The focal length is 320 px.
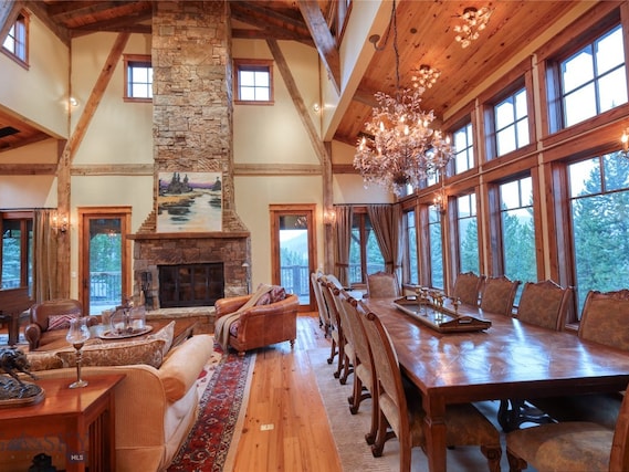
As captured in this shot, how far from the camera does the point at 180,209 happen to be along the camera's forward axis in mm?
5913

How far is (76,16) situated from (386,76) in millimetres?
6259

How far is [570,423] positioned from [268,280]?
5868mm

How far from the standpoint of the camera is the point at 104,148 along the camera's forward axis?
6.70m

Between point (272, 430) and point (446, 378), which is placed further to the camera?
point (272, 430)

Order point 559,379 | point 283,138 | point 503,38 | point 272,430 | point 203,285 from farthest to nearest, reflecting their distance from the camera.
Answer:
point 283,138, point 203,285, point 503,38, point 272,430, point 559,379

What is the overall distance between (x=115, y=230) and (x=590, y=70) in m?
7.96

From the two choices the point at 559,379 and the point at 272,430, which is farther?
the point at 272,430

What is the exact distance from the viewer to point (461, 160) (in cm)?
550

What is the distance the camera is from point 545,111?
3651 millimetres

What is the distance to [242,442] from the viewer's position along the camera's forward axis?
2335mm

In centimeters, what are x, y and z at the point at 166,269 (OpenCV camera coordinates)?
(-278, 62, 595)

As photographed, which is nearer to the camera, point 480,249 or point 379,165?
point 379,165

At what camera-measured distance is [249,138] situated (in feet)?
23.2

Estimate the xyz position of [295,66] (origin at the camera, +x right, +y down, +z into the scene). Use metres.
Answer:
(-0.43, -3.83, 7.23)

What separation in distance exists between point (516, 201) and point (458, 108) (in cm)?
197

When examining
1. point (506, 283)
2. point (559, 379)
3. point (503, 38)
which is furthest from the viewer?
point (503, 38)

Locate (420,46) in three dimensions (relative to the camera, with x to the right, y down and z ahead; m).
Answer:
(1.36, -2.42, 4.12)

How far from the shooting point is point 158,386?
1.84m

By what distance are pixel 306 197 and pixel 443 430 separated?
602 centimetres

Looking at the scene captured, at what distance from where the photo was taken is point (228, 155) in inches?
240

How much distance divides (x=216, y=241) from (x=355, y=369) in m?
4.18

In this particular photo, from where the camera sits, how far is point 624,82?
291 cm
